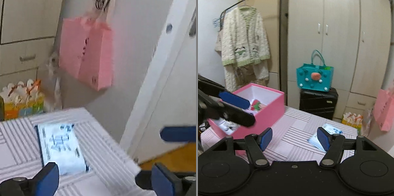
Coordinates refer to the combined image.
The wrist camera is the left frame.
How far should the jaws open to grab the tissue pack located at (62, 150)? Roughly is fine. 8 cm.
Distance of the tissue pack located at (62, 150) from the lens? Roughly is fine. 46 cm.
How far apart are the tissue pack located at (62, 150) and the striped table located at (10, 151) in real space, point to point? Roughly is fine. 10 cm.
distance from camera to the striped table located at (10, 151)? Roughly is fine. 44 cm.
